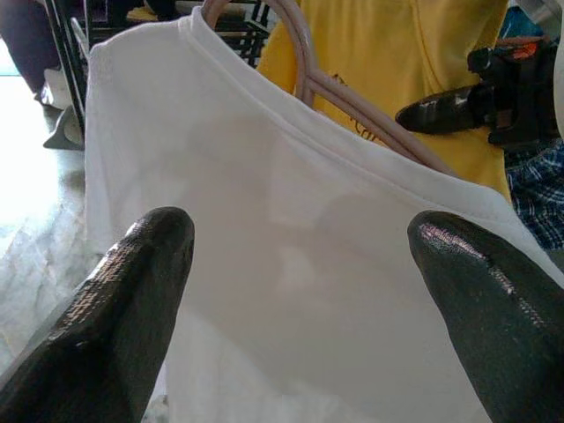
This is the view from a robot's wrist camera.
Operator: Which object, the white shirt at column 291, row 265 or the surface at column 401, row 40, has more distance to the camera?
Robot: The surface at column 401, row 40
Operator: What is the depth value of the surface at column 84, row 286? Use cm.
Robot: Approximately 6.4cm
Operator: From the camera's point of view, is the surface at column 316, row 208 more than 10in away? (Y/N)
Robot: N
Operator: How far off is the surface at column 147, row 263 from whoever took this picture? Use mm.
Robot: Approximately 72mm
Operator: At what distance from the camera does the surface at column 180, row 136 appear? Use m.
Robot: Approximately 0.215m
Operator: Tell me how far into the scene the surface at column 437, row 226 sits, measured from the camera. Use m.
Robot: Approximately 0.091m
